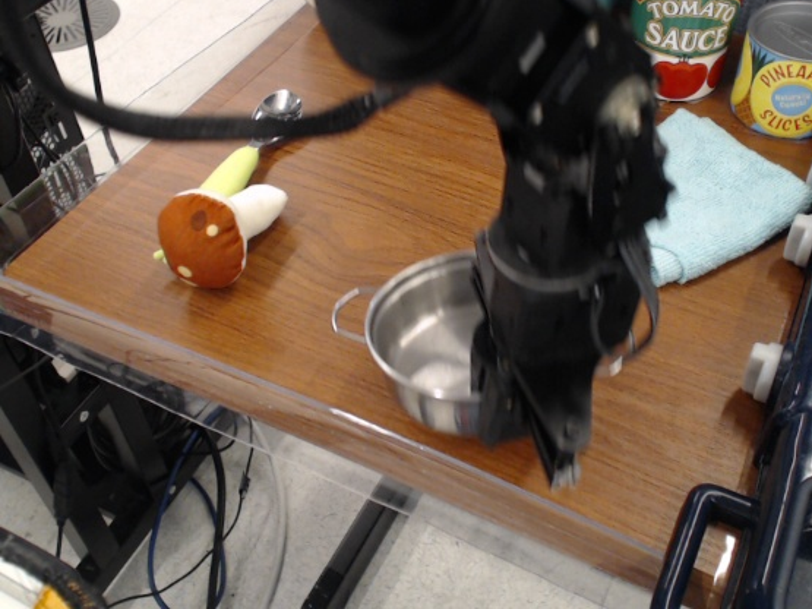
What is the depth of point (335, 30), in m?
0.18
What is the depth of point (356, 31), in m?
0.18
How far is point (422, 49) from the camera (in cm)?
17.5
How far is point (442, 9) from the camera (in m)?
0.17
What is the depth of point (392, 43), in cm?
17.1
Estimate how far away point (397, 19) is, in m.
0.17
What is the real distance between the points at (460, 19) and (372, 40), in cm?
1.8
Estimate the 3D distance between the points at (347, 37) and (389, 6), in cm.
1.7
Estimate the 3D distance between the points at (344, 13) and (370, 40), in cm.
1.0
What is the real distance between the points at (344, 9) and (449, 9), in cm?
2.5
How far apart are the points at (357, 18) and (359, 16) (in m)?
0.000
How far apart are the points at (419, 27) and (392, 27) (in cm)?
0.6
